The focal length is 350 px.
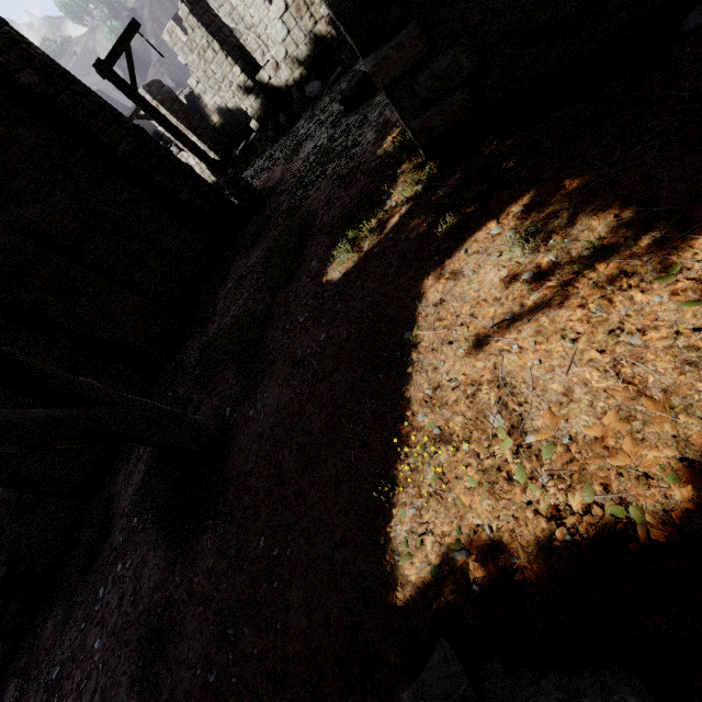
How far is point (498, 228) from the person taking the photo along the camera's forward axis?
3490 millimetres

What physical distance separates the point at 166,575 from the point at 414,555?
3593 mm

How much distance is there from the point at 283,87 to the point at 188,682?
18622 mm

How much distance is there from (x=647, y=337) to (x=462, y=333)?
4.23ft

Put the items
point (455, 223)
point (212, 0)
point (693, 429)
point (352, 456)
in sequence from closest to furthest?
point (693, 429) → point (352, 456) → point (455, 223) → point (212, 0)

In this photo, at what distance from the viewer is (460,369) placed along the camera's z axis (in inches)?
117

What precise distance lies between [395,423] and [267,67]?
17.2 metres

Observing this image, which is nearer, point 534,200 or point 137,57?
point 534,200

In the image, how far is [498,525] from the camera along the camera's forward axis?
2.17 m

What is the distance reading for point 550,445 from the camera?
220cm

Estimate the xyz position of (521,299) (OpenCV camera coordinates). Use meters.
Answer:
(1.42, -0.42, 2.91)

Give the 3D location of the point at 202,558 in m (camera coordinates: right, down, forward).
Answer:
(-1.71, 2.39, 4.03)

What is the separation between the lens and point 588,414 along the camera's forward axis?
2178mm

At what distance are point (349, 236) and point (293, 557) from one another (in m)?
4.29

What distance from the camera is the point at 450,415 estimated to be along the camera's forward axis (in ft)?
9.25

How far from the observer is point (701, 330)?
2.01 m

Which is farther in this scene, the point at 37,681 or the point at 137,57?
the point at 137,57

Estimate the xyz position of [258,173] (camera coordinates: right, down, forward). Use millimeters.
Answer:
(-3746, -7160, 14188)

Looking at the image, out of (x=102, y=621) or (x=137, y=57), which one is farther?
(x=137, y=57)

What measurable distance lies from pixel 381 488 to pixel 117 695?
3906 millimetres

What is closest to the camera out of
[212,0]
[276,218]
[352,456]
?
[352,456]

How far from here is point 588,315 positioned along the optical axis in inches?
97.7

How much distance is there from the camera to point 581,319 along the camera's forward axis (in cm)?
250
